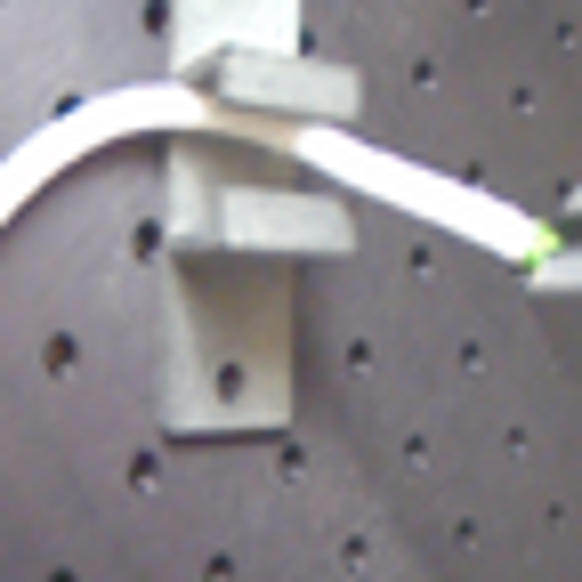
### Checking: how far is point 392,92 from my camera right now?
Approximately 204 millimetres.

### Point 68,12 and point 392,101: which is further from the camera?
It would be point 392,101.

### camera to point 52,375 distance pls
167 millimetres, roughly.

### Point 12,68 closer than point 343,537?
yep

